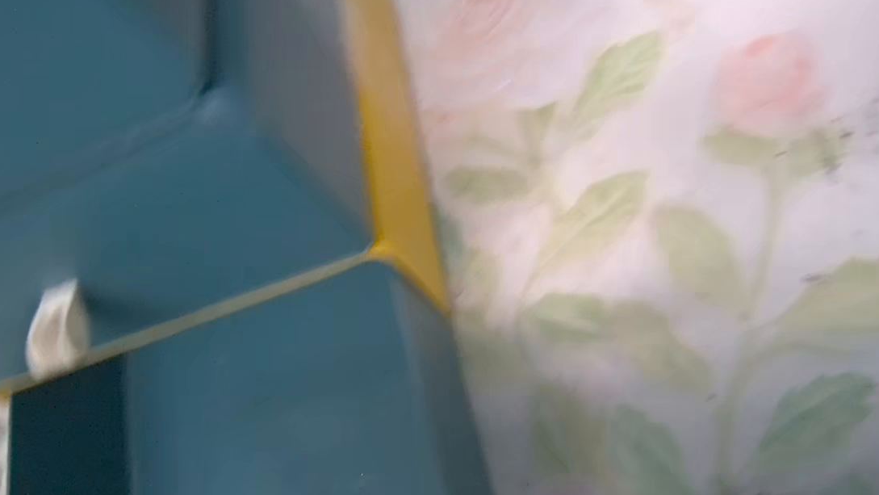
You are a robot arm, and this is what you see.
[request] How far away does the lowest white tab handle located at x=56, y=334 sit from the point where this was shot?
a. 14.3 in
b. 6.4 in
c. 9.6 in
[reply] b. 6.4 in
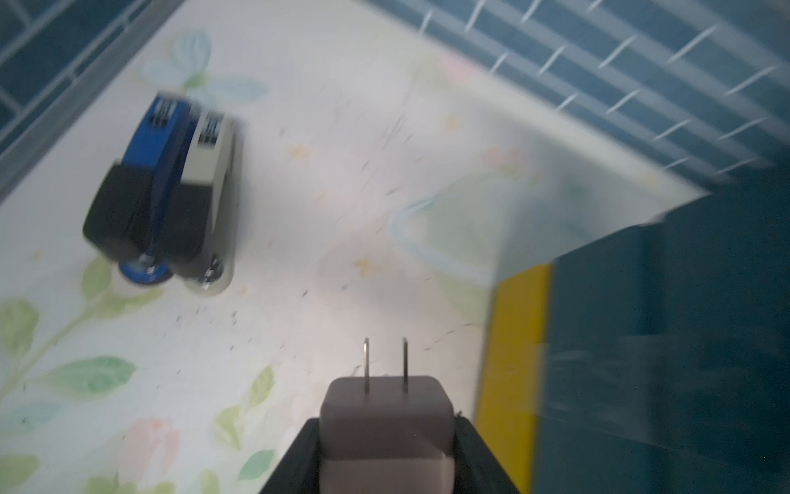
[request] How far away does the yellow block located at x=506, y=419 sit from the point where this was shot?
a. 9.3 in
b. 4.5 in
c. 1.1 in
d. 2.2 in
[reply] a. 9.3 in
